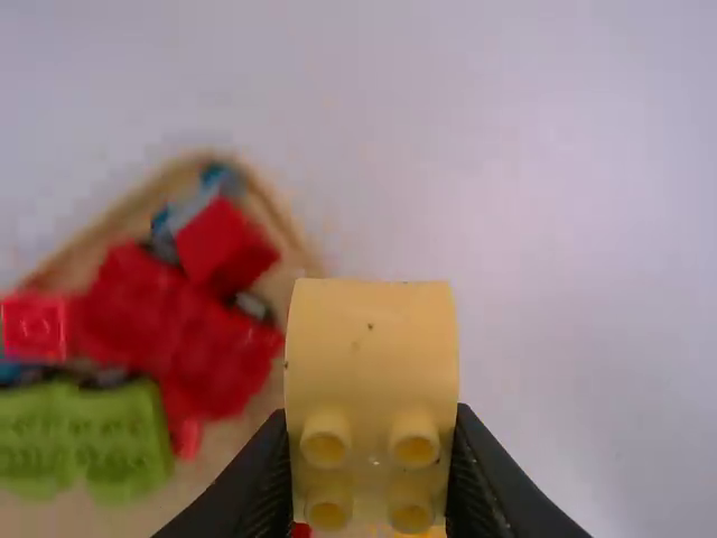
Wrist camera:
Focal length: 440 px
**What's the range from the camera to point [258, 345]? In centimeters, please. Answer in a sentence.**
From the viewpoint of this photo, point [258, 345] is 20.4cm away.

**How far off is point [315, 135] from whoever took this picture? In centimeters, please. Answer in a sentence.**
Point [315, 135] lies at roughly 21.4cm from the camera.

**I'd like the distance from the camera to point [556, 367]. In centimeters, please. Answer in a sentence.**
Measured from the camera, point [556, 367] is 22.1cm away.

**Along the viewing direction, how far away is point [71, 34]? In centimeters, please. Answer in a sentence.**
Point [71, 34] has a depth from the camera of 21.5cm.

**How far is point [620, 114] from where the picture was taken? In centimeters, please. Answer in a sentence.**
In camera coordinates, point [620, 114] has a depth of 20.3cm.

